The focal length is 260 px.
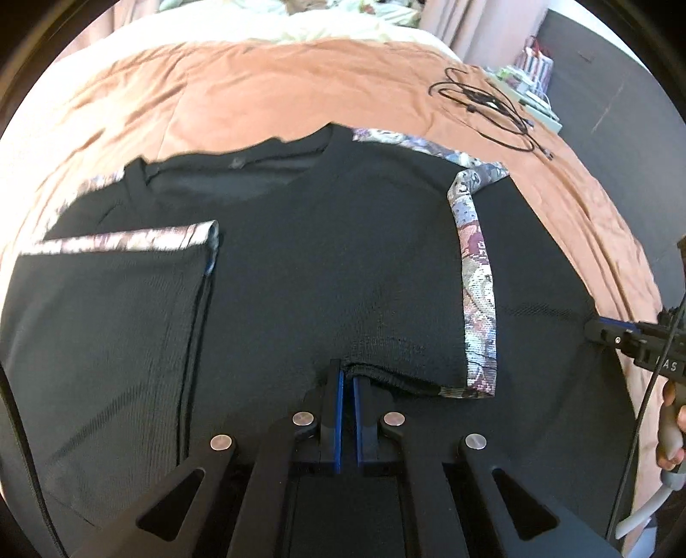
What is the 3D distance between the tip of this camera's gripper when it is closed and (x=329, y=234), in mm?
73

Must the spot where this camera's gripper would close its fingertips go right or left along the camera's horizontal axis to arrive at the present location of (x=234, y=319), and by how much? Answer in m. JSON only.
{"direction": "left", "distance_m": 0.053}

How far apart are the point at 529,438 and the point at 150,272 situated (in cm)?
24.4

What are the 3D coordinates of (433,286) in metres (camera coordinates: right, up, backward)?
(0.050, 0.006, -0.140)

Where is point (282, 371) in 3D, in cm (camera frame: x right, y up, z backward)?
(-2.8, -3.4, -11.4)

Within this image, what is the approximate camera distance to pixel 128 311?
0.11 m

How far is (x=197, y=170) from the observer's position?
6.42 inches

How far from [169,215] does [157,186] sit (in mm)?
42

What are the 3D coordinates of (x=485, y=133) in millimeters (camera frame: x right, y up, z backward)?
(196, 226, -275)

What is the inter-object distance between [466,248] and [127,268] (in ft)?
0.69

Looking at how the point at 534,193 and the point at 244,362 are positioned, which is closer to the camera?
the point at 244,362

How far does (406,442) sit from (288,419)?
1.45 inches

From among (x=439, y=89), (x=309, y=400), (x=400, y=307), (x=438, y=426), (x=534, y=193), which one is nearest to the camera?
(x=309, y=400)

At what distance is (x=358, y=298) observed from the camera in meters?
0.14

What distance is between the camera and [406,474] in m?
0.05

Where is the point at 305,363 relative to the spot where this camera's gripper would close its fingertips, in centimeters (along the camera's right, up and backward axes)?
(-1.7, 0.4, 1.4)

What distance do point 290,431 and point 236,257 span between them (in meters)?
0.10

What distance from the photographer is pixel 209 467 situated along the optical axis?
2.06 inches

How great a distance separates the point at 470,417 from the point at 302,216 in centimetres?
14.6

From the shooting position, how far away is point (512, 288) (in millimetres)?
157

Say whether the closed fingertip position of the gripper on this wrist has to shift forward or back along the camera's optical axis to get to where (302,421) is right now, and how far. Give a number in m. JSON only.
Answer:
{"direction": "back", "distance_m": 0.055}

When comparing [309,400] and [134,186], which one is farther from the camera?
[134,186]

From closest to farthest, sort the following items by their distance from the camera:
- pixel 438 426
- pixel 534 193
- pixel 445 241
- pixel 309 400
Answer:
pixel 309 400 < pixel 438 426 < pixel 445 241 < pixel 534 193

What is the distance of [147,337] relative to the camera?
10.6 cm

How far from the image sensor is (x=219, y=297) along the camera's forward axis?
0.12 meters

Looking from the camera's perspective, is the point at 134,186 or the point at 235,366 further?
the point at 134,186

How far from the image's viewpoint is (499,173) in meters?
0.20
